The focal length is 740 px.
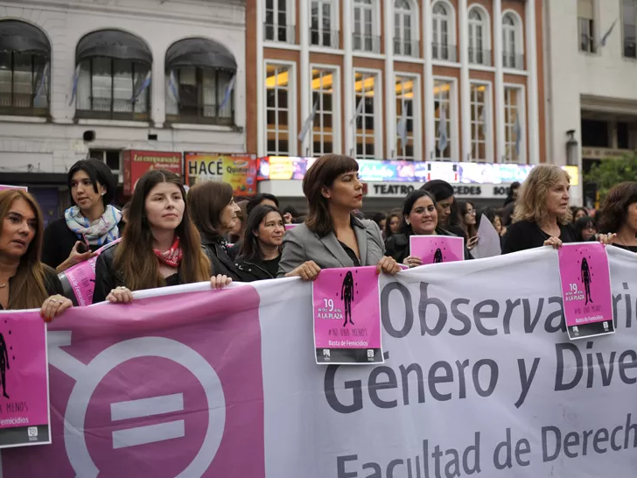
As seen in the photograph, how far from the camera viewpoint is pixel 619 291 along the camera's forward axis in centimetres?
449

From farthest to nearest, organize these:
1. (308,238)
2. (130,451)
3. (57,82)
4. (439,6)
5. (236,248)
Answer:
(439,6)
(57,82)
(236,248)
(308,238)
(130,451)

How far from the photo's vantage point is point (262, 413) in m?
3.57

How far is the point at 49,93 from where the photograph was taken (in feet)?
74.9

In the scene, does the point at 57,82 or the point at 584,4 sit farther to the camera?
the point at 584,4

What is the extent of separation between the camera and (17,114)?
73.9ft

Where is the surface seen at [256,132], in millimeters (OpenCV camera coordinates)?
(-2167, -3748, 26082)

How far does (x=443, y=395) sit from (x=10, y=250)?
2.23 metres

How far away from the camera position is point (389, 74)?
1113 inches

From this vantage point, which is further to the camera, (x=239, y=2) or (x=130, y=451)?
(x=239, y=2)

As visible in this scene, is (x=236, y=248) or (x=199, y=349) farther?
(x=236, y=248)

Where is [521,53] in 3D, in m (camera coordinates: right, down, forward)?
(8.84, -8.04, 31.61)

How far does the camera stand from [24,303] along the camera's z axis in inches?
129

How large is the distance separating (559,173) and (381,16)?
24958 mm

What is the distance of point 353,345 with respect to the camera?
12.2 ft

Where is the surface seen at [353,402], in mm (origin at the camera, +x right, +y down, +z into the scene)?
(175, 825, 3717)

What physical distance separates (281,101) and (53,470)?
24.6 m

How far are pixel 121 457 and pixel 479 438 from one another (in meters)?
1.84

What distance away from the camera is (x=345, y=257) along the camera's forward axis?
159 inches

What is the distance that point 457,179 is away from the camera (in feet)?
93.3

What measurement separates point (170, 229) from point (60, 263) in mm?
1375

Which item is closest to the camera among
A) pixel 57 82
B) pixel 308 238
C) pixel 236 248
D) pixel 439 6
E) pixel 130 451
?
pixel 130 451

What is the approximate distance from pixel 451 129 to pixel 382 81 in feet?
11.9
